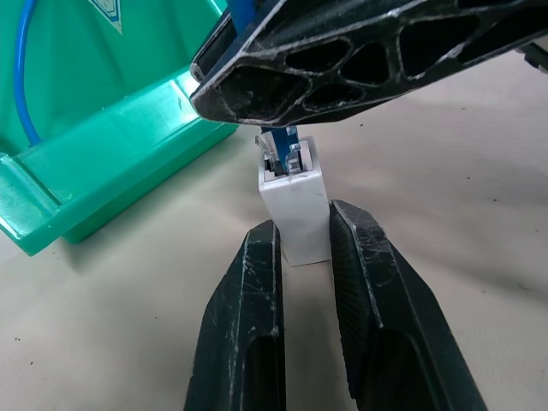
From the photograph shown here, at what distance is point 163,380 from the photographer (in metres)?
0.09

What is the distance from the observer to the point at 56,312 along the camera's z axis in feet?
0.37

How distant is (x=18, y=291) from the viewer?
12.2cm

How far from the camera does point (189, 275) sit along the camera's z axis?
113mm

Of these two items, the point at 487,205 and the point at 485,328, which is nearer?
the point at 485,328

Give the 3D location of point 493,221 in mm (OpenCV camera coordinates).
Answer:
(70, 4, 107)

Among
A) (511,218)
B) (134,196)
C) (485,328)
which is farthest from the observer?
(134,196)

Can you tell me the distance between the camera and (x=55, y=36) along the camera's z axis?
0.686 ft

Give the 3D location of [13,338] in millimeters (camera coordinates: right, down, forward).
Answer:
(-85, 43, 107)

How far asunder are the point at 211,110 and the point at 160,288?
0.223ft

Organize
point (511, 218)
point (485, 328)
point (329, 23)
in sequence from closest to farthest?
point (329, 23) → point (485, 328) → point (511, 218)

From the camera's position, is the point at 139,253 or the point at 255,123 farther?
the point at 139,253

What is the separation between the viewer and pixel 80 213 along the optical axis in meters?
0.11

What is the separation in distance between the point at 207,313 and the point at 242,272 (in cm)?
1.0

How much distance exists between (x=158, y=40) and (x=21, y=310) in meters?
0.14

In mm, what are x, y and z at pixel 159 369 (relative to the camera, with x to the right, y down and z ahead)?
(-32, 45, 92)

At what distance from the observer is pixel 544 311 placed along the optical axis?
0.09 metres

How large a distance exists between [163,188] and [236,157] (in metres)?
0.04

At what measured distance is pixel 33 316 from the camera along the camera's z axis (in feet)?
0.37

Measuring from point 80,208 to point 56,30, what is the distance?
165 millimetres

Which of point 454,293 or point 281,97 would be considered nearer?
point 281,97

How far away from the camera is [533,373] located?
76 mm

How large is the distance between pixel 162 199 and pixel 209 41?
0.276ft
